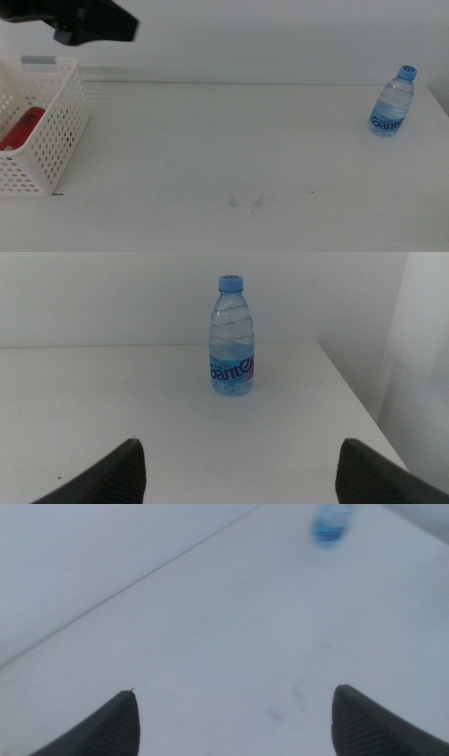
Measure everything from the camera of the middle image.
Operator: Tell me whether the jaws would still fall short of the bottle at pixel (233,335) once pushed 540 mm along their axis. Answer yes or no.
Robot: No
